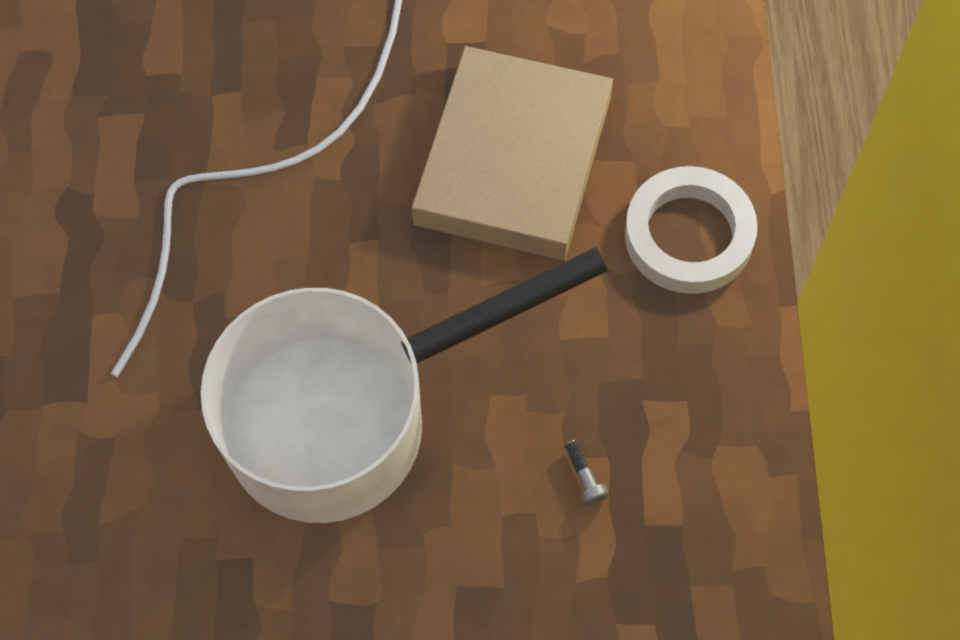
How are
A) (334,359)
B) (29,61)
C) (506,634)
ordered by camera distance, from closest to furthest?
(506,634), (334,359), (29,61)

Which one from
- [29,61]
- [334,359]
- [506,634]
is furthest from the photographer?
[29,61]

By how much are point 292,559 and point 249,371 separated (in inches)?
6.55

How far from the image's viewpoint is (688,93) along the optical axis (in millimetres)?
1404

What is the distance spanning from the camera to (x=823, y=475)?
2099 millimetres

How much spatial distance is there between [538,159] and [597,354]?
0.181 meters

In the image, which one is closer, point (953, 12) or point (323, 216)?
point (323, 216)

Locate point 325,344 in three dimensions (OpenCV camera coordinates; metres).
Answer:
(-0.132, 0.021, 1.304)

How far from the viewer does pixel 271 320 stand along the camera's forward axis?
1.251m

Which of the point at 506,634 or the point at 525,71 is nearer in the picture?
the point at 506,634

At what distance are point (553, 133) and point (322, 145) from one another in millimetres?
210

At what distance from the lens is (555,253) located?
1328 millimetres

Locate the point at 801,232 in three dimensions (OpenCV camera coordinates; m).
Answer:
(0.504, -0.137, 2.396)

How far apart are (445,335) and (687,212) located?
28.1 cm

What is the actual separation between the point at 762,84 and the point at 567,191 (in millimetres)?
227

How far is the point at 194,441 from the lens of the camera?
4.184 feet

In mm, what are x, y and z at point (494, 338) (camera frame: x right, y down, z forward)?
(12, 16, 1308)

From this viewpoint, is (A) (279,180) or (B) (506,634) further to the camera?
(A) (279,180)

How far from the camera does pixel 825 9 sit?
8.413 feet

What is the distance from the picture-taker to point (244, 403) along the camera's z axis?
1284mm

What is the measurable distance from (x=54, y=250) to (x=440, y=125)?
1.177 ft

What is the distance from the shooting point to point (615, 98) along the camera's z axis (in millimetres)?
1403

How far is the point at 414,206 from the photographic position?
1.323m
